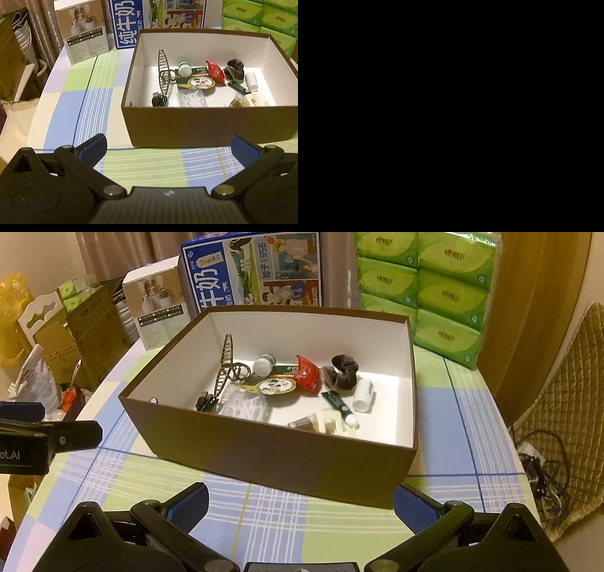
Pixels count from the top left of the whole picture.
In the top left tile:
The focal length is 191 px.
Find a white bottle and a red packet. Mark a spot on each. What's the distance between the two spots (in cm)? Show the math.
White bottle: pixel (251, 81), depth ≈ 44.6 cm
Red packet: pixel (215, 72), depth ≈ 44.8 cm
Gap in the image plane ≈ 9.8 cm
Depth gap = 44.8 − 44.6 = 0.2 cm
Total distance = √(gap in the image plane² + depth gap²) = √(9.8² + 0.2²) = 9.8 cm
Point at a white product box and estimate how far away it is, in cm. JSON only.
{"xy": [81, 26], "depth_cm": 46.8}
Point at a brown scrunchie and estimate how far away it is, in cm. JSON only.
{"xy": [236, 71], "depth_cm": 45.2}
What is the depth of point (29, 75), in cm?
102.5
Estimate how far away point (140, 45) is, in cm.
43.7
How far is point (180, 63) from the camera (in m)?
0.477
